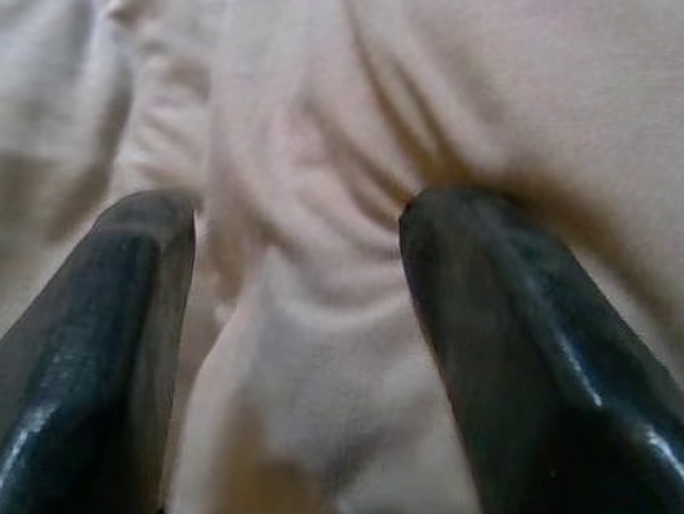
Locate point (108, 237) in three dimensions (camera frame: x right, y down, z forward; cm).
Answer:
(-2.7, -0.2, 7.1)

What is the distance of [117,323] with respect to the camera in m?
0.06

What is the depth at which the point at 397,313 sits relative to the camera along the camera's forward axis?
110mm

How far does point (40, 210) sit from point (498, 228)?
0.14 metres

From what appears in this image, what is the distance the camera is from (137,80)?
0.18 meters

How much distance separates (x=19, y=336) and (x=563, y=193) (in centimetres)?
7.2

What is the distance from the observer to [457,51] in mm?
97

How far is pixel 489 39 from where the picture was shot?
0.09 metres

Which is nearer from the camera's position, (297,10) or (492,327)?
(492,327)

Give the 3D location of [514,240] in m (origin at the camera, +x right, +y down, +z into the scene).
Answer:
(0.021, -0.002, 0.078)

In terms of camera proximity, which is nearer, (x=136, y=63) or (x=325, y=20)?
(x=325, y=20)

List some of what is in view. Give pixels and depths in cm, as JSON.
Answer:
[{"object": "duvet", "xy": [488, 37], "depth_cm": 9.4}]

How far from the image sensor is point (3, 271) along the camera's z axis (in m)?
0.17

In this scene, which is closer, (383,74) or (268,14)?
(383,74)

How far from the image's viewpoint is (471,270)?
0.08 m

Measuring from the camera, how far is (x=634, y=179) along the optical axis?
8.2cm

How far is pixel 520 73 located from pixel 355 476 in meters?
0.07

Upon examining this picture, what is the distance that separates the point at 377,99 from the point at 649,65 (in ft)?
0.14
